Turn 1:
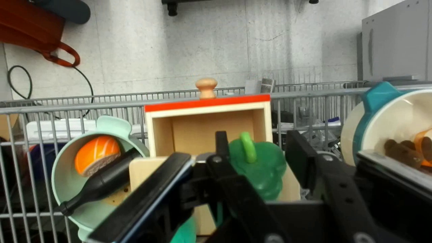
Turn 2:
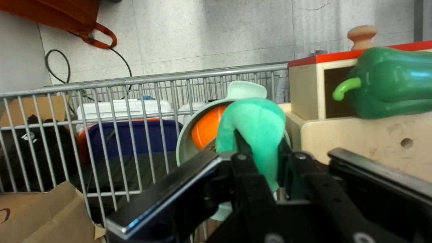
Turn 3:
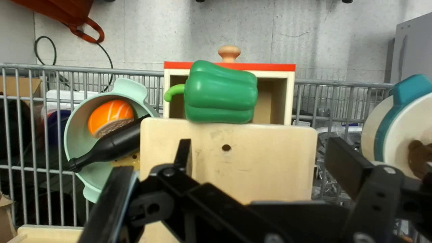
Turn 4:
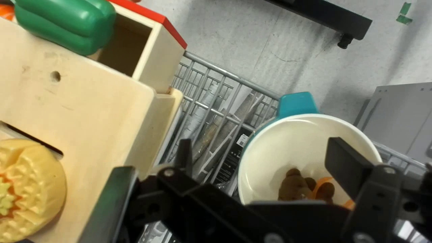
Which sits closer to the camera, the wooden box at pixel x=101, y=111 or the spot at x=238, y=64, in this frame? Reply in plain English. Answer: The wooden box at pixel x=101, y=111 sits closer.
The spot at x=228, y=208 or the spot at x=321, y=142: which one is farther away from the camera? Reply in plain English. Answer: I think the spot at x=321, y=142.
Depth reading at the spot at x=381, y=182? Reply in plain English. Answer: The depth is 0.102m.
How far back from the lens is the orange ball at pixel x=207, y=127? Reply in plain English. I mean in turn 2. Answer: It's roughly 0.263m from the lens.
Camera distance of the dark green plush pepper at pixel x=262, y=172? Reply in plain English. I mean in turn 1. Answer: Close to 0.161m.
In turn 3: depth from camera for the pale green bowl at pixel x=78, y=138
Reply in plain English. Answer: Approximately 0.297m.
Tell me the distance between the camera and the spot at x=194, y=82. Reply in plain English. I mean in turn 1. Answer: 1.008m from the camera.
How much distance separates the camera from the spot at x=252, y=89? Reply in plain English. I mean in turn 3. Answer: The camera is 0.187m from the spot at x=252, y=89.
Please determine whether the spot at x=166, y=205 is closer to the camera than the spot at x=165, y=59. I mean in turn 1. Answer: yes
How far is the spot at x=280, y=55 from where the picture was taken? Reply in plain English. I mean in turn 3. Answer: 0.968m, roughly.
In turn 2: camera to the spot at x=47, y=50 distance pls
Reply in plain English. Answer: It's 1.000m away.
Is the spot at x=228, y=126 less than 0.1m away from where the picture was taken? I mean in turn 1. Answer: no
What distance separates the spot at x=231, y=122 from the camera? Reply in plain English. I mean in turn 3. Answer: Depth: 0.201m.
